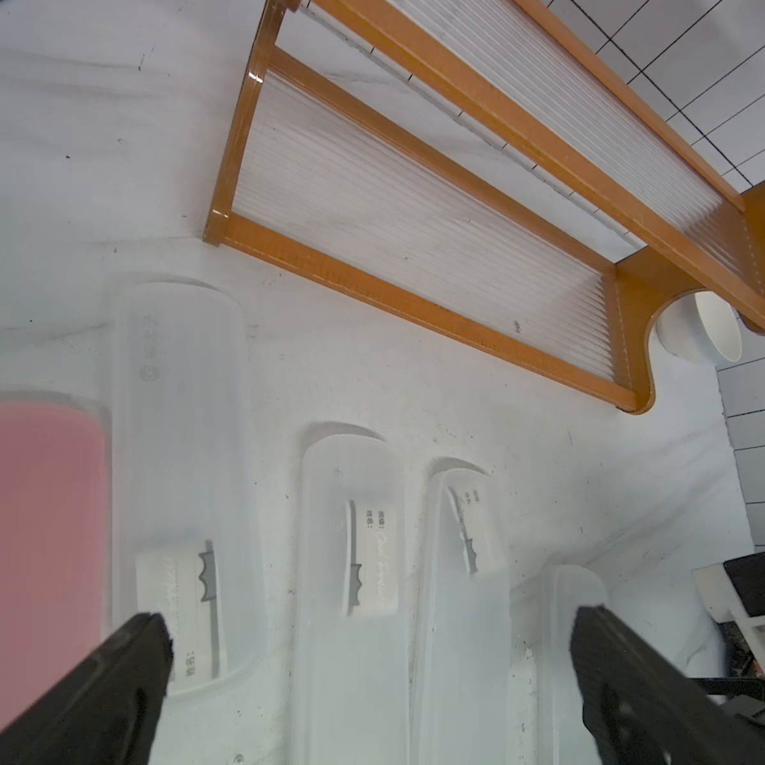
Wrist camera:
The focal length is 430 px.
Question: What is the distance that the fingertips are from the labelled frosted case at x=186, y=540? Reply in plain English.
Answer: Distance from the fingertips to the labelled frosted case at x=186, y=540: 179 mm.

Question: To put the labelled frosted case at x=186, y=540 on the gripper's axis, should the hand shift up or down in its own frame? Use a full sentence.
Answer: It's down.

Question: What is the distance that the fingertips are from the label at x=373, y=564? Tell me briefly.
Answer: Distance from the fingertips to the label at x=373, y=564: 215 mm.

